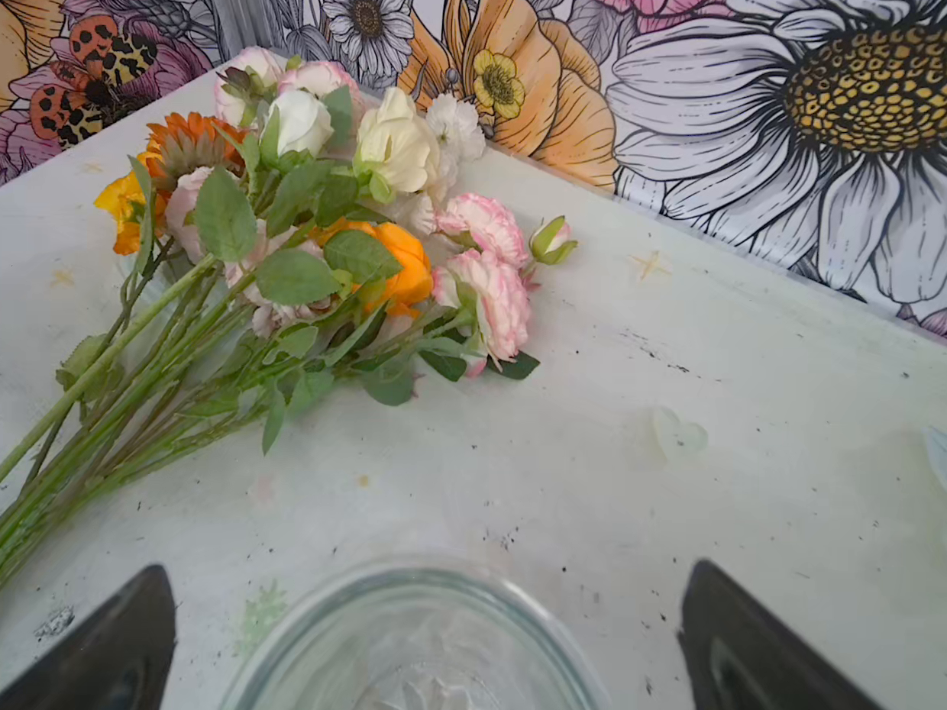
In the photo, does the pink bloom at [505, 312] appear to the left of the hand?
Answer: Nope
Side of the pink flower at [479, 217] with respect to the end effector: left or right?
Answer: Right
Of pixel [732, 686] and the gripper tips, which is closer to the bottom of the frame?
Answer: Pixel [732, 686]
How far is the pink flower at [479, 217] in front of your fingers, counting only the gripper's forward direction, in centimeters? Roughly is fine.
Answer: 28 cm
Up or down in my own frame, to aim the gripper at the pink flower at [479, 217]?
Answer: Down
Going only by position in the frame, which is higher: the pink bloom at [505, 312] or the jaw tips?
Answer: The pink bloom at [505, 312]
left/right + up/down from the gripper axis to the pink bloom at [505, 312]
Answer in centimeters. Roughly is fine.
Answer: Right: 5 cm / down: 6 cm
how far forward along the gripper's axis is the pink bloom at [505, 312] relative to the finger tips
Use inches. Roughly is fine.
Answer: 8 in
